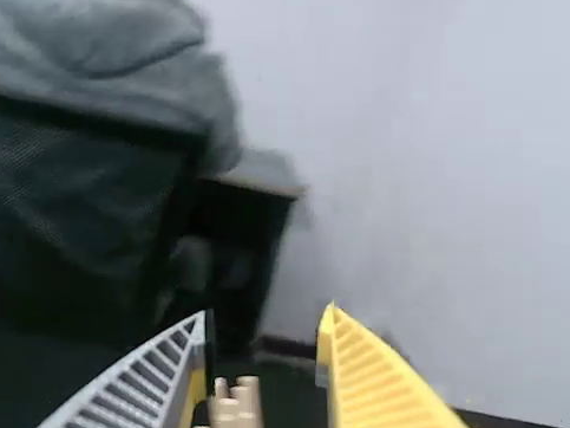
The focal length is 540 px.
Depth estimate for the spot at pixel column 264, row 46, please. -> Around 1.658 meters.
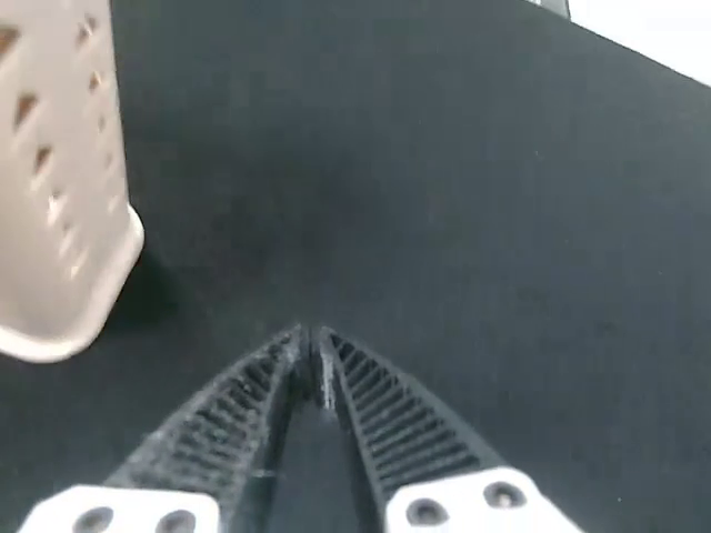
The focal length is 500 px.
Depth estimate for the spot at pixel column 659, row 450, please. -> Around 0.248 meters.
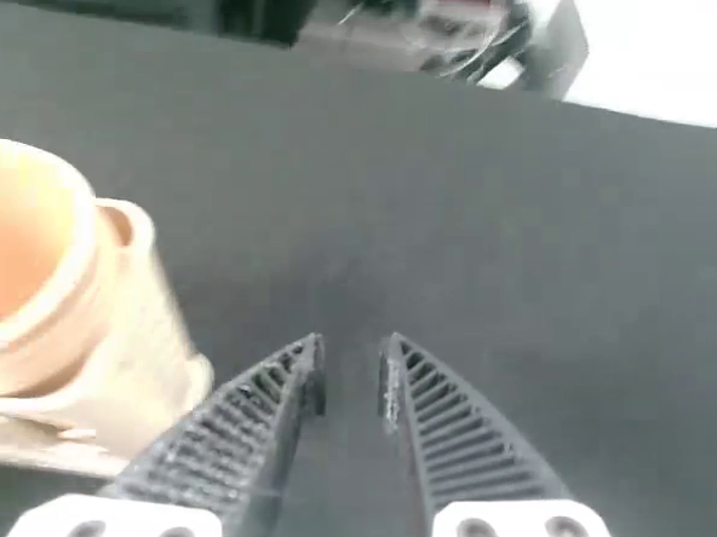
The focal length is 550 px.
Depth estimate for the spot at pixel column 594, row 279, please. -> Around 0.362 meters.
